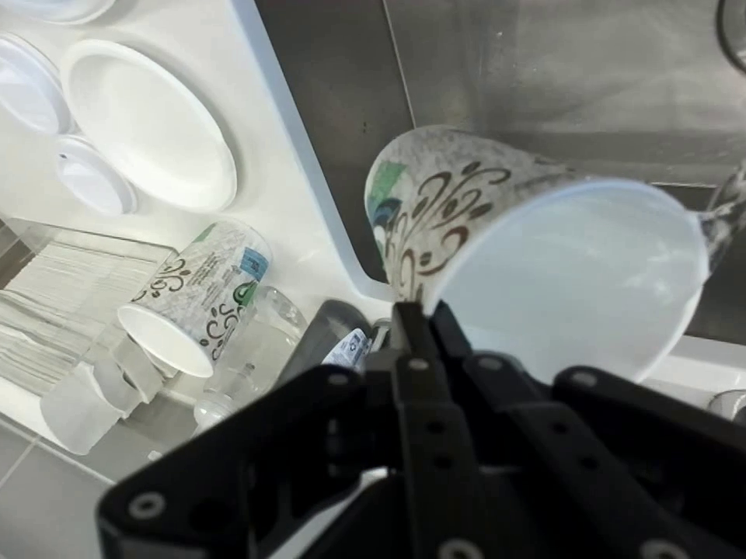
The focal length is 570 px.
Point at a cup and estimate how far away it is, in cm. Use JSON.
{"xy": [181, 317], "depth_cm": 41.3}
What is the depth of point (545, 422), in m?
0.099
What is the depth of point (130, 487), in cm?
9.0
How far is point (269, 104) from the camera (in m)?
0.352
